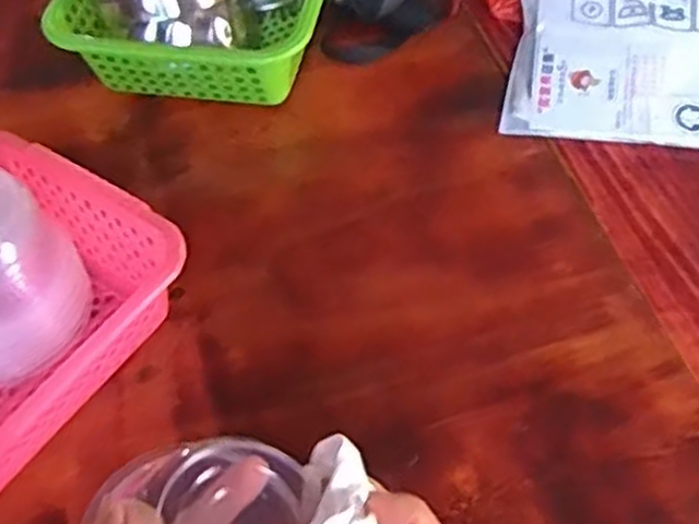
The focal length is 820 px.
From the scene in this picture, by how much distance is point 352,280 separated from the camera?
0.595 m

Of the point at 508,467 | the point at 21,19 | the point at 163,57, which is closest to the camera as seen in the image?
the point at 508,467

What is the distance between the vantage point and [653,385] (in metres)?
0.526

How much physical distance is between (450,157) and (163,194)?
0.232 m

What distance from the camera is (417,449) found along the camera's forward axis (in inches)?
20.22

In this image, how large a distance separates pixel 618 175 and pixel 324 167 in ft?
0.764

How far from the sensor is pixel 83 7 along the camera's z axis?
2.335ft

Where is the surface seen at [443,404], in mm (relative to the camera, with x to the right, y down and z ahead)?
(63, 94, 533)

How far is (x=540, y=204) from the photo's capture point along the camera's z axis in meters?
0.617

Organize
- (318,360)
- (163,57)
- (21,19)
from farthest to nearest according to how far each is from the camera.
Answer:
(21,19) → (163,57) → (318,360)

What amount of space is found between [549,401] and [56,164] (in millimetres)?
378

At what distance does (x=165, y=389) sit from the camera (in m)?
0.551

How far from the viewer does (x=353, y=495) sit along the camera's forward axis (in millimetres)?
348

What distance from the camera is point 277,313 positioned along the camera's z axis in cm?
58.3

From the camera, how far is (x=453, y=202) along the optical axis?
62.2 centimetres

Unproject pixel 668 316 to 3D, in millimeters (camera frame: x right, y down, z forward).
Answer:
(223, 38, 558)

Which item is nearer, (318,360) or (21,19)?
(318,360)

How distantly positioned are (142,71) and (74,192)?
156 mm

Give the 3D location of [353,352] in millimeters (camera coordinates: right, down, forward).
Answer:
(4, 62, 560)

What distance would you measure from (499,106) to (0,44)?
476 mm

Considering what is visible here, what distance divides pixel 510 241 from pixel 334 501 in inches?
11.92

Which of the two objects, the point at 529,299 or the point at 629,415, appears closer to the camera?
the point at 629,415
